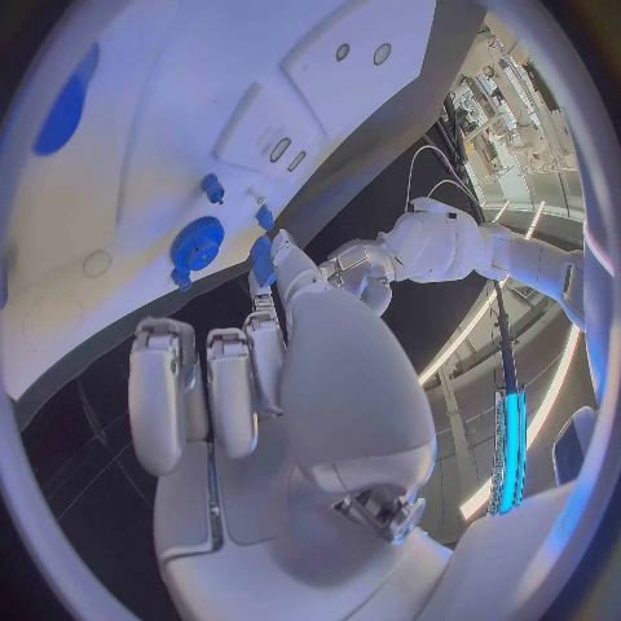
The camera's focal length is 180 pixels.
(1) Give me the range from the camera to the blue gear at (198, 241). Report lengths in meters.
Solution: ~0.145 m
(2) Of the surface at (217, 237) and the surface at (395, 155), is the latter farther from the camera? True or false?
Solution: true
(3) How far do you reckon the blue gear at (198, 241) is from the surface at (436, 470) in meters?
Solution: ~3.364 m
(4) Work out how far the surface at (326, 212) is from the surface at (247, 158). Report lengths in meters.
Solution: ~0.436 m
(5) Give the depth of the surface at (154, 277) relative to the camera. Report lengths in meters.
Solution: ~0.143 m
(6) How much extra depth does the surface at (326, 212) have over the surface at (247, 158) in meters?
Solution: ~0.395 m
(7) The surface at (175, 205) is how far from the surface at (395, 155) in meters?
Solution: ~0.587 m
